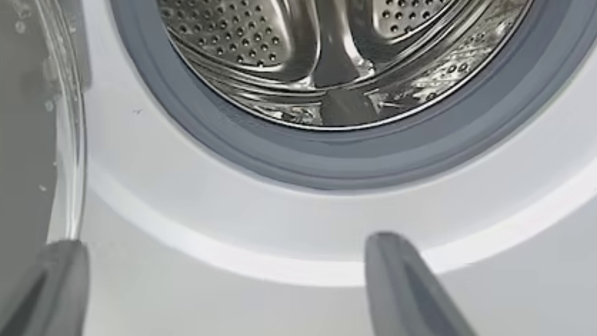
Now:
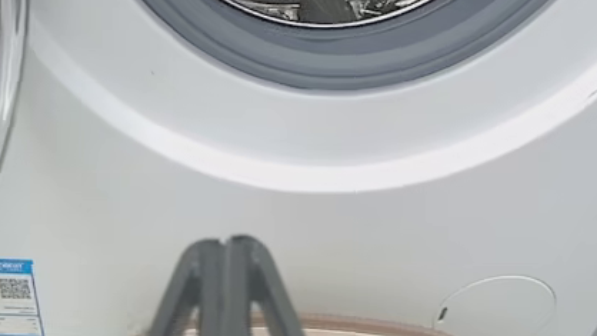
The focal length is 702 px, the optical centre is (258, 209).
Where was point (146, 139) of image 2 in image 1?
[187, 248]
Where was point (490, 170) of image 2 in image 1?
[518, 254]
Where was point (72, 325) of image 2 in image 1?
out of view
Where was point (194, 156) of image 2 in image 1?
[234, 260]
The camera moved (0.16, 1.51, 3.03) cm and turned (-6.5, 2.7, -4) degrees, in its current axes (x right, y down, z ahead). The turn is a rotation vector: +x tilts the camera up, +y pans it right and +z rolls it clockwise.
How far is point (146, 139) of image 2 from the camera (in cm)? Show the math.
In image 1: (187, 248)
Lens distortion: small
With the camera's turn undone = (187, 248) rotated by (6.5, -2.7, 4) degrees = (154, 162)
Parallax in y = 162 - 139 = 23 px
Pixels from centre = 162 - 209 = -47 px
Depth = (focal length * move down - pixels from centre * move ahead) / parallax = (702 * 1.51 - (-47) * 3.03) / 23 = (1060.02 - (-142.41)) / 23 = 1202.43 / 23 = 52.3 cm
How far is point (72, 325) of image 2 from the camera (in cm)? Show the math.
In image 1: out of view, so can't triangulate
Depth by eye ~ 64.6 cm
